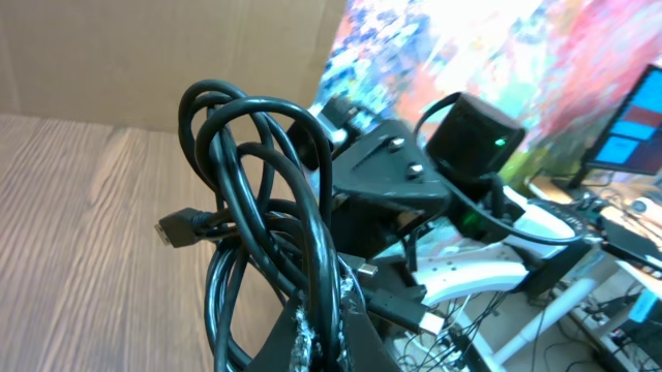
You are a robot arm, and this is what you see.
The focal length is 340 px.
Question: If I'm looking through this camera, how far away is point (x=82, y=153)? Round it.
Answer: 25 in.

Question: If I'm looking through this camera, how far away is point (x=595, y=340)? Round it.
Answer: 76 in.

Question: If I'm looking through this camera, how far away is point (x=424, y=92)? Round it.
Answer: 38 in.

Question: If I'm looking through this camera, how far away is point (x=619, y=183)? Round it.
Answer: 56 in.

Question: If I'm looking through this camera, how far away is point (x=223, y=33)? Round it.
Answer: 27 in.

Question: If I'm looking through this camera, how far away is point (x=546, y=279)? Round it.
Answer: 19 in.

